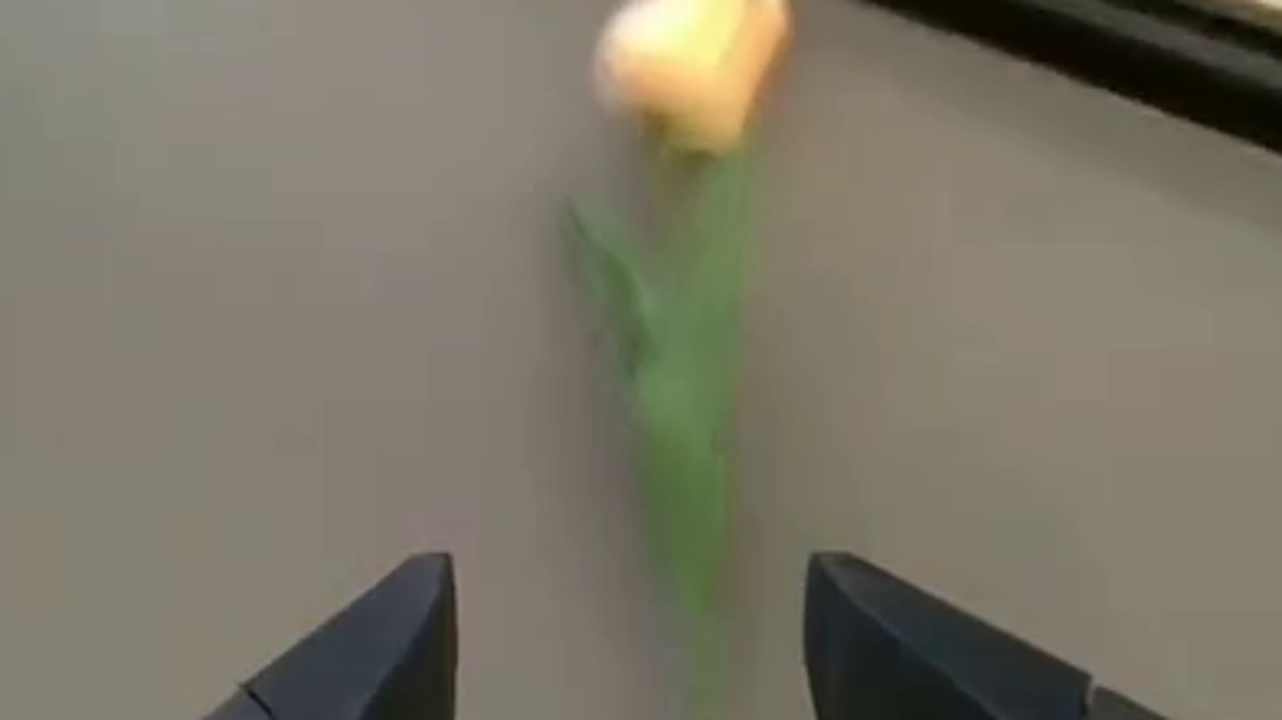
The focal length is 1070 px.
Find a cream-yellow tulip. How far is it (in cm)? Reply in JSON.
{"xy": [698, 34], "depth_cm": 23.0}
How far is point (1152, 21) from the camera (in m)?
0.236
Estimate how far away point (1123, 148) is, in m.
0.239
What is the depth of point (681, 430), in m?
0.235
